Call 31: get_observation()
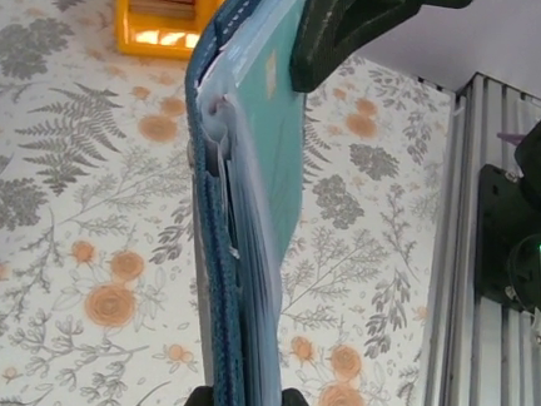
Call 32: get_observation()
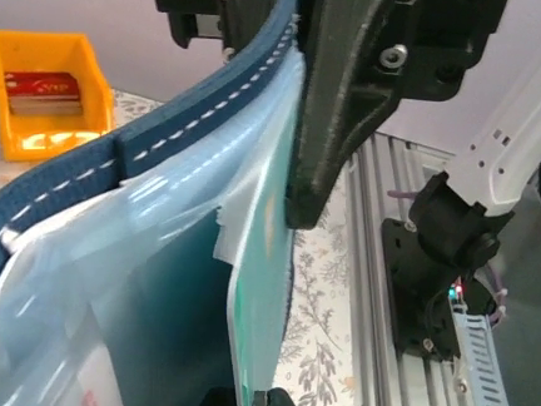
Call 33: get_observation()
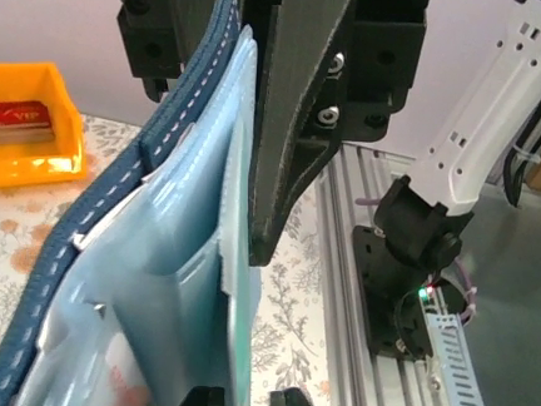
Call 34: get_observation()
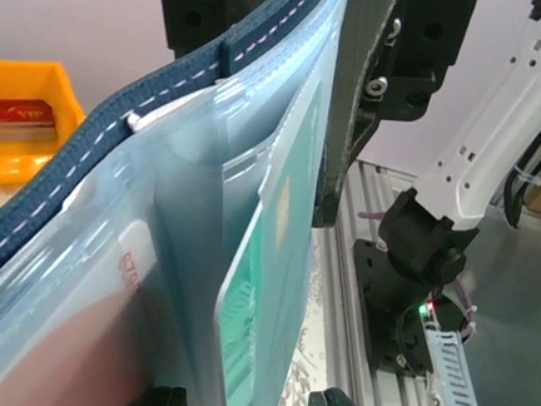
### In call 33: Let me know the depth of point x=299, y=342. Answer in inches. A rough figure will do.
Close to 22 inches.

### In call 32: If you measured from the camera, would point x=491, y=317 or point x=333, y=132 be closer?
That would be point x=333, y=132.

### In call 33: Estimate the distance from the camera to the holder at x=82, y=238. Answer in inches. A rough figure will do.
It's 3 inches away.

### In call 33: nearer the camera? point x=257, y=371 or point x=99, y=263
Point x=99, y=263, it seems.

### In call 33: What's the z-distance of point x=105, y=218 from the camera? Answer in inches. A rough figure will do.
Maybe 3 inches.

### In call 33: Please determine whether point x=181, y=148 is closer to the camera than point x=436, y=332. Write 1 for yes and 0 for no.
1

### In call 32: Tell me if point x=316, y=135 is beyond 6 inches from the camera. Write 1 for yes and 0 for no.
0

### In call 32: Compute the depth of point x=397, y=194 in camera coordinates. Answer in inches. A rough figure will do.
About 28 inches from the camera.

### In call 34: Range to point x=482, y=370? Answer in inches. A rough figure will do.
The camera is 24 inches from point x=482, y=370.

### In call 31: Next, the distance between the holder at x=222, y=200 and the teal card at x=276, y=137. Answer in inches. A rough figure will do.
Roughly 3 inches.

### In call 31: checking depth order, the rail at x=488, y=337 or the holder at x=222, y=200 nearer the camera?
Should be the holder.

